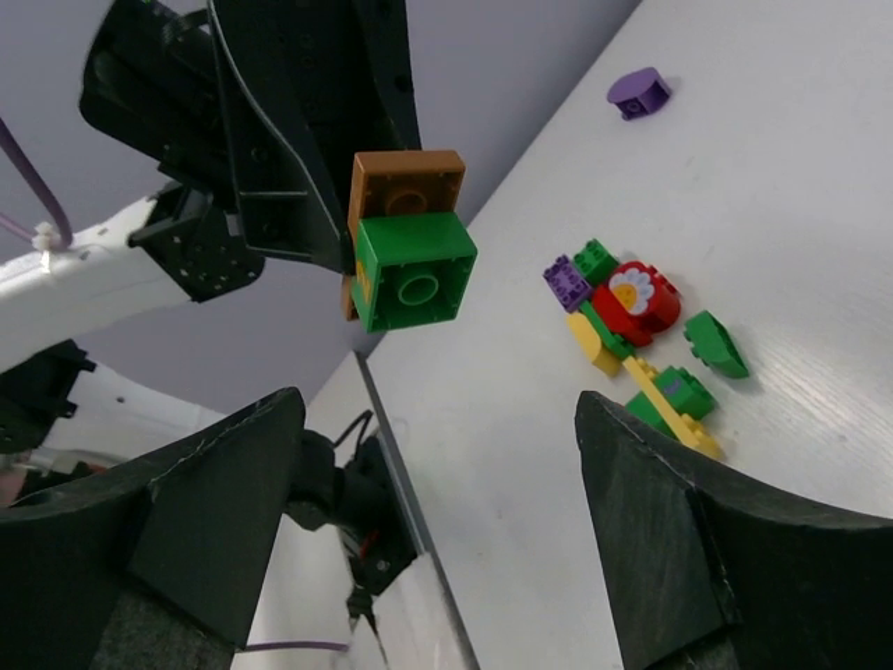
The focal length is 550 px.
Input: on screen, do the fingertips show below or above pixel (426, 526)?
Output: above
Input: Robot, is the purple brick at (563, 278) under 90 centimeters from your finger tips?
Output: yes
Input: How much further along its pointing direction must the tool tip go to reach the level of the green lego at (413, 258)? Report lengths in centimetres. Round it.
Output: 3 centimeters
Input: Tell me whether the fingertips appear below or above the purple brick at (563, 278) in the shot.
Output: below
